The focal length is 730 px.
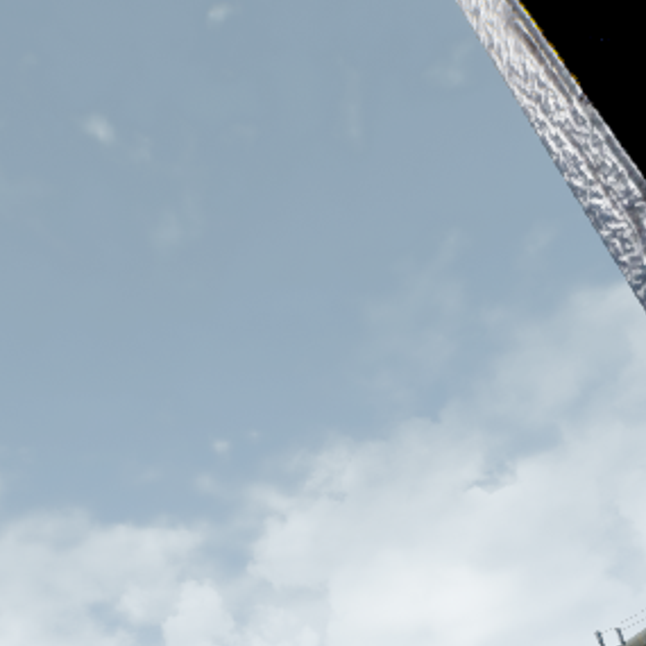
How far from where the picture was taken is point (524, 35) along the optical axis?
2.58m

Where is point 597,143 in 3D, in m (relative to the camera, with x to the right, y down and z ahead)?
(0.80, -0.50, 2.18)

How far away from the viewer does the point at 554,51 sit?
2.42 meters

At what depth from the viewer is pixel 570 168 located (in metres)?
2.30

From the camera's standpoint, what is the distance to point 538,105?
8.14 ft

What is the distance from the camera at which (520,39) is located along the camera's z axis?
8.55 feet

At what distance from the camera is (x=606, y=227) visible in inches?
83.5

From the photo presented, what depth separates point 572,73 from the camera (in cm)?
233

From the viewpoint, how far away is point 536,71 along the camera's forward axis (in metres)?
2.50

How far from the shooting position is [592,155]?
2.20 m
